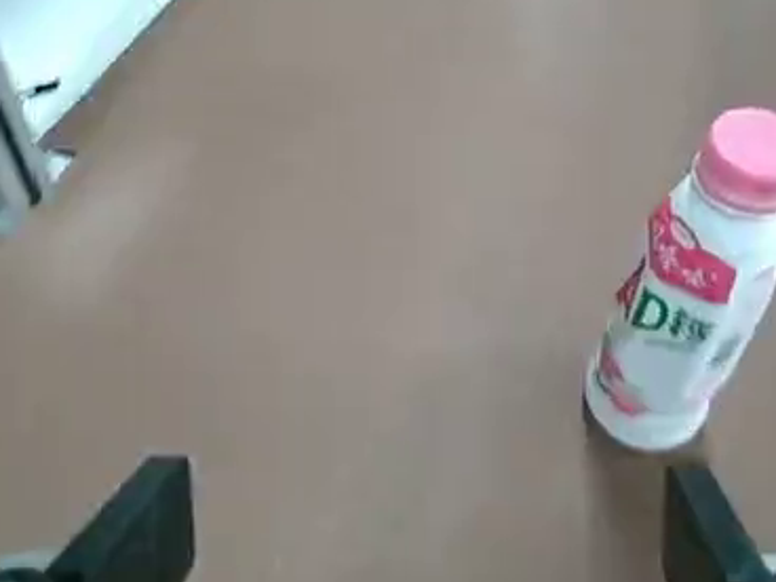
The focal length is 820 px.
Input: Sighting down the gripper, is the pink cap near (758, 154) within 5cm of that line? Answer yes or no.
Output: No
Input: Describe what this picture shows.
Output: A white plastic bottle with a pink lid and a red, white and green label stands on a plain brown surface, with two dark gripper fingers at the bottom of the view.
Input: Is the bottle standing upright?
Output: Yes, it is upright.
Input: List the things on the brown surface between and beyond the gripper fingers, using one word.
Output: Bottle
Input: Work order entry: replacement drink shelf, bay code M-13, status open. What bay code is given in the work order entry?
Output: The bay code is M-13.
